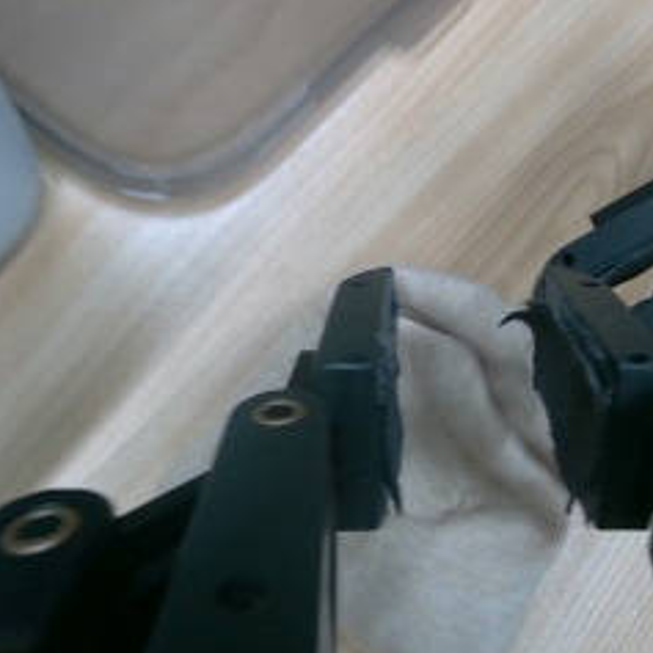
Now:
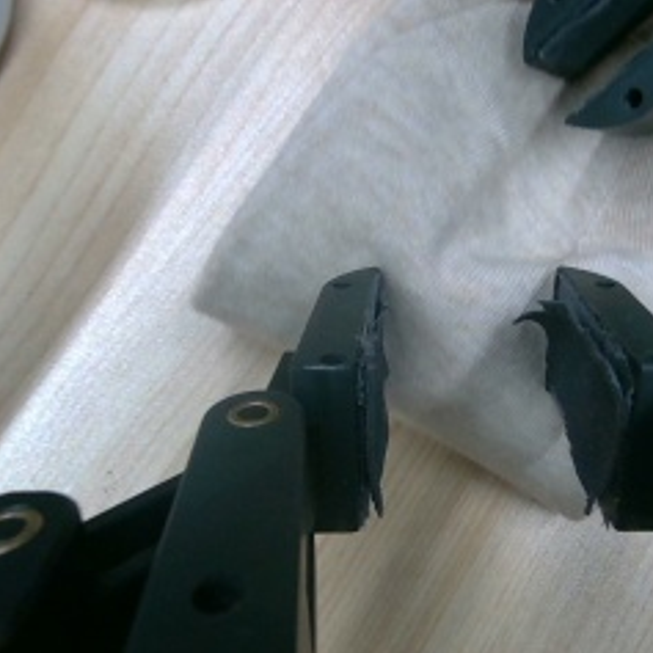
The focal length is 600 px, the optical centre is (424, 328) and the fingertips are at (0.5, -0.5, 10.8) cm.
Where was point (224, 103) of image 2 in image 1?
[205, 302]
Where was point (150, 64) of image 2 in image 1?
[145, 263]
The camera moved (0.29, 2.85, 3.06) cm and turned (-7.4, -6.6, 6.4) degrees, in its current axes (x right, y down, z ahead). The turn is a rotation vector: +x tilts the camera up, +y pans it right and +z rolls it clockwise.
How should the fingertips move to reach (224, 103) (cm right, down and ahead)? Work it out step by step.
Same point in image 1: (205, 302)
Lens distortion: small
Without the rotation = (205, 302) rotated by (7.4, 6.6, -6.4) degrees = (273, 246)
Disparity in y = 246 - 103 = 143 px
Pixels from centre = 246 - 328 = -82 px
Depth = (focal length · move down - pixels from centre · move ahead) / disparity = (600 · 2.85 - (-82) · 3.06) / 143 = (1710 - (-250.92)) / 143 = 1960.92 / 143 = 13.7 cm
Right of the camera = (x - centre x) · depth / focal length = (224 - 424) · 13.7 / 600 = -4.6 cm
Down from the camera = (y - centre y) · depth / focal length = (103 - 328) · 13.7 / 600 = -5.1 cm
Offset = (right, down, depth) - fingertips = (-4.6, -5.1, 13.7) - (0.5, -0.5, 10.8) = (-5.1, -4.6, 2.9) cm
Would the fingertips close on that exact spot? no
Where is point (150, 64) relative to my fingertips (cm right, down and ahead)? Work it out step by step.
Same point in image 1: (145, 263)
Lens distortion: small
Without the rotation = (145, 263) rotated by (7.4, 6.6, -6.4) degrees = (211, 215)
Disparity in y = 215 - 64 = 151 px
Pixels from centre = 215 - 328 = -113 px
Depth = (focal length · move down - pixels from centre · move ahead) / disparity = (600 · 2.85 - (-113) · 3.06) / 151 = (1710 - (-345.78)) / 151 = 2055.78 / 151 = 13.6 cm
Right of the camera = (x - centre x) · depth / focal length = (150 - 424) · 13.6 / 600 = -6.2 cm
Down from the camera = (y - centre y) · depth / focal length = (64 - 328) · 13.6 / 600 = -6.0 cm
Offset = (right, down, depth) - fingertips = (-6.2, -6.0, 13.6) - (0.5, -0.5, 10.8) = (-6.7, -5.5, 2.8) cm
Would the fingertips close on that exact spot? no
